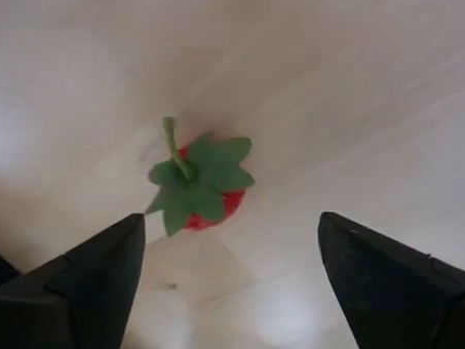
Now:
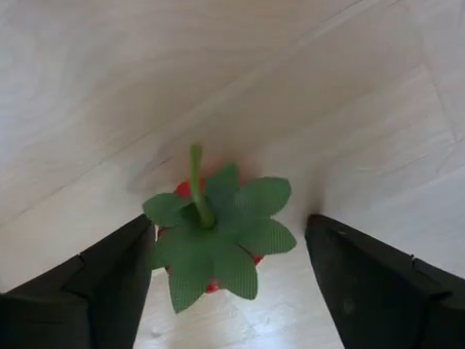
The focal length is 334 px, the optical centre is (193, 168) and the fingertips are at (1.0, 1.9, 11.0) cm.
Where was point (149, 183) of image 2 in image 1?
[156, 154]
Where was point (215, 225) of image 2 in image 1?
[196, 177]
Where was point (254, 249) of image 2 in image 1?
[225, 189]
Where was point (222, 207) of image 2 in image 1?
[201, 164]
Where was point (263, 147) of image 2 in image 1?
[241, 114]
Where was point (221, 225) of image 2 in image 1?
[201, 177]
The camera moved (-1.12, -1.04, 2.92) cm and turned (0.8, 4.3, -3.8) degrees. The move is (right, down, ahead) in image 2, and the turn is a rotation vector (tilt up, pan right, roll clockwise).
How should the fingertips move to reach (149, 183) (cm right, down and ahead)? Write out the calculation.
In image 1: (156, 154)
Lens distortion: small
Corrected for the turn = (156, 154) rotated by (-0.8, -4.3, 3.8) degrees = (131, 155)
Parallax in y = 155 - 183 = -28 px
Pixels from centre = 155 - 168 = -13 px
Depth = (focal length * move down - pixels from centre * move ahead) / parallax = (334 * (-1.04) - (-13) * 2.92) / (-28) = (-347.36 - (-37.96)) / (-28) = -309.4 / (-28) = 11.0 cm
Right of the camera = (x - centre x) * depth / focal length = (149 - 193) * 11.0 / 334 = -1.4 cm
Down from the camera = (y - centre y) * depth / focal length = (183 - 168) * 11.0 / 334 = 0.5 cm
From the fingertips = (right, down, depth) - fingertips = (-1.4, 0.5, 11.0) - (1.0, 1.9, 11.0) = (-2.4, -1.4, 0.0) cm
Between the fingers? maybe
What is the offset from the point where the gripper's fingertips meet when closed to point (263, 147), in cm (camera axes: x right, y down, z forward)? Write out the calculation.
In image 1: (241, 114)
Lens distortion: small
Corrected for the turn = (241, 114) rotated by (-0.8, -4.3, 3.8) degrees = (219, 122)
Parallax in x = 219 - 263 = -44 px
Pixels from centre = 219 - 193 = 26 px
Depth = (focal length * move right - pixels from centre * move ahead) / parallax = (334 * (-1.12) - 26 * 2.92) / (-44) = (-374.08 - 75.92) / (-44) = -450 / (-44) = 10.2 cm
Right of the camera = (x - centre x) * depth / focal length = (263 - 193) * 10.2 / 334 = 2.1 cm
Down from the camera = (y - centre y) * depth / focal length = (147 - 168) * 10.2 / 334 = -0.6 cm
From the fingertips = (right, down, depth) - fingertips = (2.1, -0.6, 10.2) - (1.0, 1.9, 11.0) = (1.1, -2.5, -0.8) cm
Between the fingers? no
